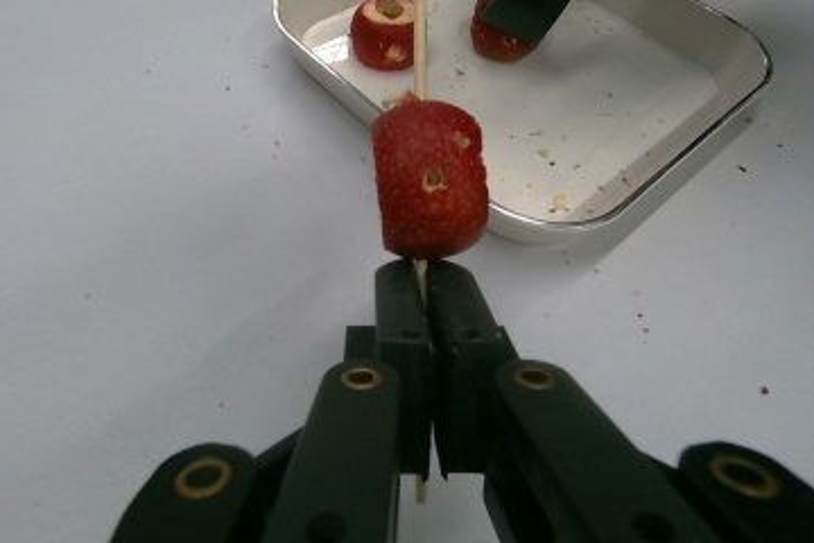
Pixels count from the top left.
would the fruit at [426, 134] be more than 0.8 centimeters across
Yes
Find which of the fruit at [426, 134] and the metal tray at [600, 114] lies farther from the camera.
The metal tray
Length of the fruit at [426, 134] (longest side) in centimeters?
2.9 centimeters
